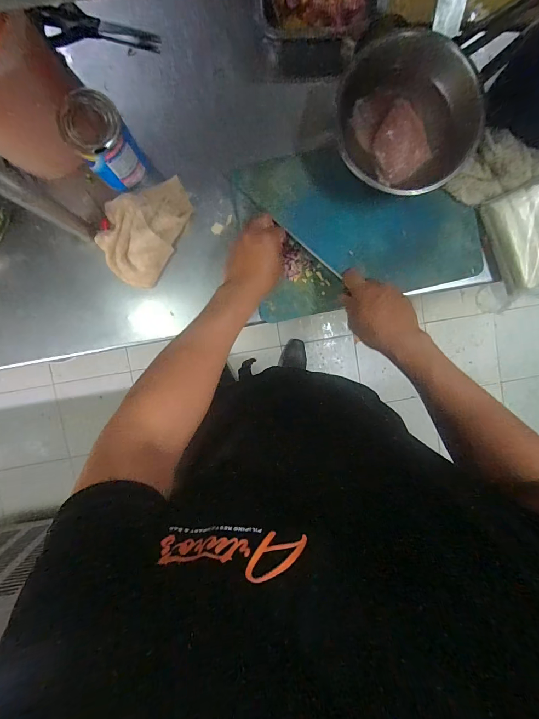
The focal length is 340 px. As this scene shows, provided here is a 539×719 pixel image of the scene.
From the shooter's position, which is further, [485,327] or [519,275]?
[485,327]

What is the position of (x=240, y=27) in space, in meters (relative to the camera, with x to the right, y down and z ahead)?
(-0.041, -0.479, 0.495)

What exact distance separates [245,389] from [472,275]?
0.41 meters

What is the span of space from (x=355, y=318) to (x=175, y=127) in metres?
0.39

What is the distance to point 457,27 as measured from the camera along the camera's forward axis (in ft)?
1.63

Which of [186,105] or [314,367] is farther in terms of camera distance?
[314,367]

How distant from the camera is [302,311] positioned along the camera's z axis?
539 millimetres

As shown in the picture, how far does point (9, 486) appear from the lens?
1256 millimetres

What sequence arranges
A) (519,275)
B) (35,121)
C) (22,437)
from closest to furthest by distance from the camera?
(35,121)
(519,275)
(22,437)

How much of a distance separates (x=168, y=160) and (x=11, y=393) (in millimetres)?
1160

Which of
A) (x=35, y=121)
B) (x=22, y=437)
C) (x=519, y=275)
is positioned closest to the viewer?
(x=35, y=121)

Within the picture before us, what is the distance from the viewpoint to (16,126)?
1.432 ft

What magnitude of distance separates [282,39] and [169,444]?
58.6cm

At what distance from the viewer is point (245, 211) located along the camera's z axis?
52.1cm

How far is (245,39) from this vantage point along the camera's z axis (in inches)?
19.73

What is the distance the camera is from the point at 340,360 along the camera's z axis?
1.34 m

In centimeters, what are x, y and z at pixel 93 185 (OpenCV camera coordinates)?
(-26.3, -26.0, 51.3)

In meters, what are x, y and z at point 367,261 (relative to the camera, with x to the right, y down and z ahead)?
(0.154, -0.153, 0.539)

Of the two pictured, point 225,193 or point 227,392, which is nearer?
point 225,193

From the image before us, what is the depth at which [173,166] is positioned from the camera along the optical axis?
1.688 feet

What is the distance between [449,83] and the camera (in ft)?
1.45

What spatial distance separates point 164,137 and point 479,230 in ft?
1.67

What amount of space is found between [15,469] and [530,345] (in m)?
2.01
